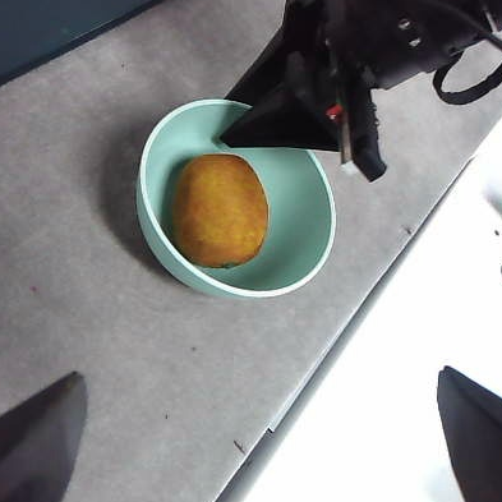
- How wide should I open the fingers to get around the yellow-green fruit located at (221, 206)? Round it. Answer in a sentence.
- The yellow-green fruit located at (221, 206) measures 5 cm across.
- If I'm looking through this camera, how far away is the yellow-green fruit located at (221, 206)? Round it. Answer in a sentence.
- Along the camera's viewing axis, the yellow-green fruit located at (221, 206) is 33 cm out.
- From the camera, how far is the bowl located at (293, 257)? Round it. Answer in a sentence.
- The distance between the lens and the bowl located at (293, 257) is 35 cm.
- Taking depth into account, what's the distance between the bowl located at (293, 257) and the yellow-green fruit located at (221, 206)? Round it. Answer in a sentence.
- As the crow flies, the bowl located at (293, 257) to the yellow-green fruit located at (221, 206) is 6 cm.
